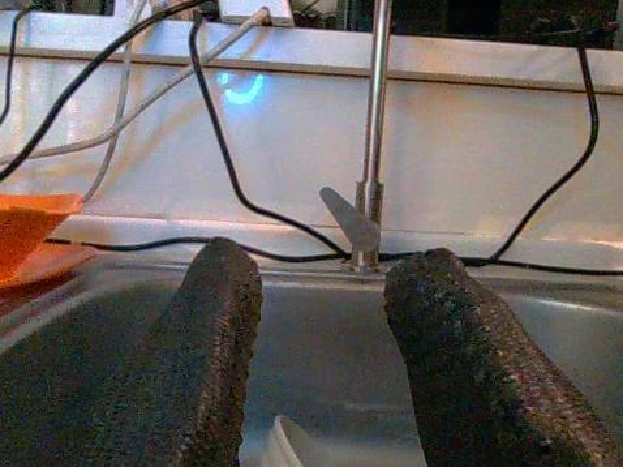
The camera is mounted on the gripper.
Prompt: What depth would a depth sensor at the camera report for the point at (520, 412)?
Response: The point at (520, 412) sits about 6.3 cm away.

Prompt: Estimate the distance from the camera to the point at (82, 25).
Response: 51.2 cm, roughly.

Prompt: Depth of the point at (228, 165) from the viewer?
Response: I'd estimate 47.8 cm.

